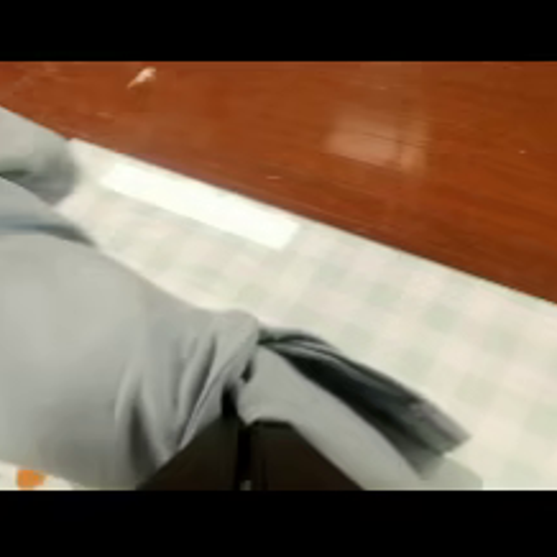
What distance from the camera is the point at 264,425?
17.1cm

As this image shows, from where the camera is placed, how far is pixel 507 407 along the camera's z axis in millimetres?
646

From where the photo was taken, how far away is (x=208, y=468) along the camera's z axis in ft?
0.45

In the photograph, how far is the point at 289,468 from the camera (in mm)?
140

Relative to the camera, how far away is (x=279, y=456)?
0.488ft

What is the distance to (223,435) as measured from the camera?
0.16 meters

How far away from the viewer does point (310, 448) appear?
6.08 inches
